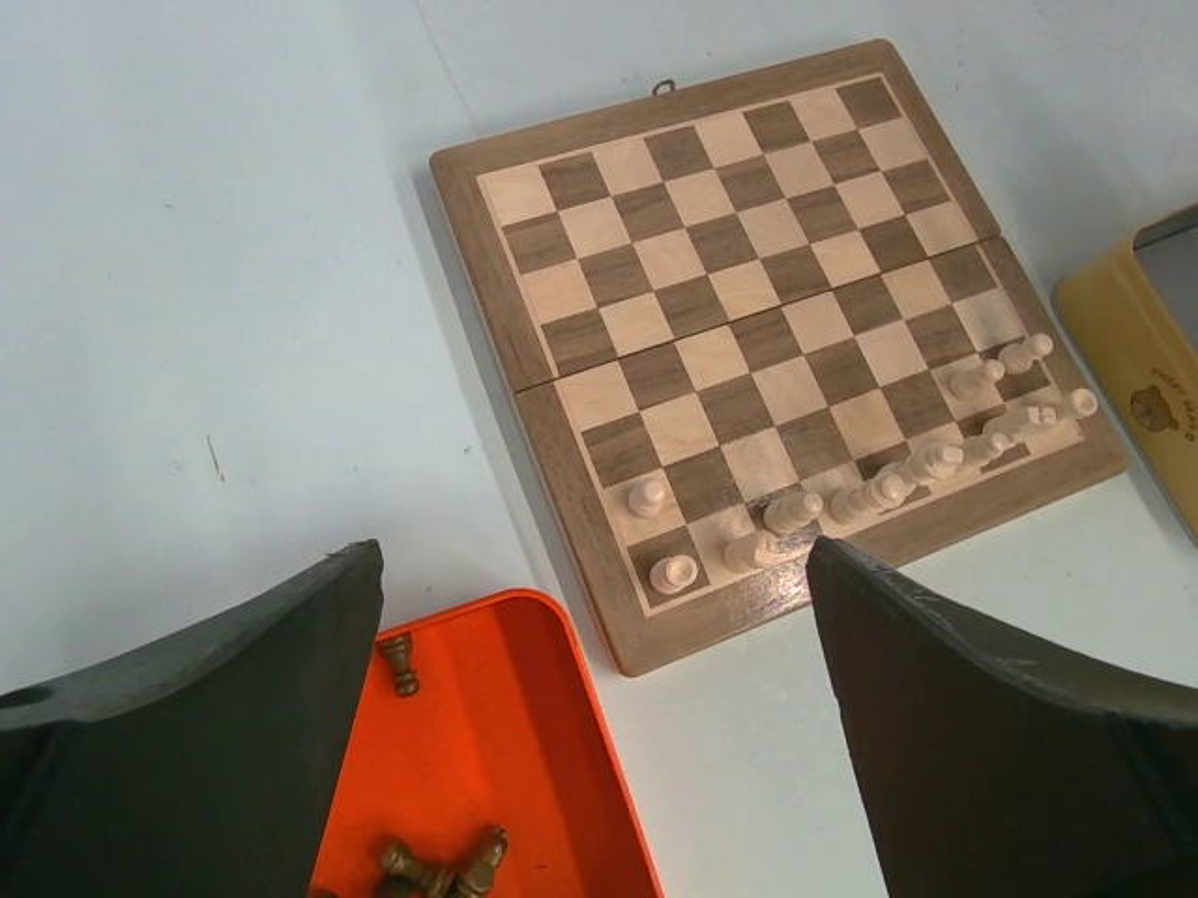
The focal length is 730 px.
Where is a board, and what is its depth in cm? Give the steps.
Position in the image: (738, 279)
Edges: (676, 93), (865, 546)
Span in the image = √((865 − 676)² + (546 − 93)²) = 491 px
True span ≈ 26.7 cm
Depth = focal length × true span / span in the image = 730 × 26.7 / 491 = 39.7 cm
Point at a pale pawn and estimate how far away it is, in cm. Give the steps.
Position in the image: (796, 509)
Edges: (764, 522), (823, 502)
Span in the image = √((823 − 764)² + (522 − 502)²) = 62 px
True span ≈ 2.9 cm
Depth = focal length × true span / span in the image = 730 × 2.9 / 62 = 34.1 cm
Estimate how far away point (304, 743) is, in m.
0.11
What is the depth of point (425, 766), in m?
0.32
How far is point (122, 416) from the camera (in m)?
0.35
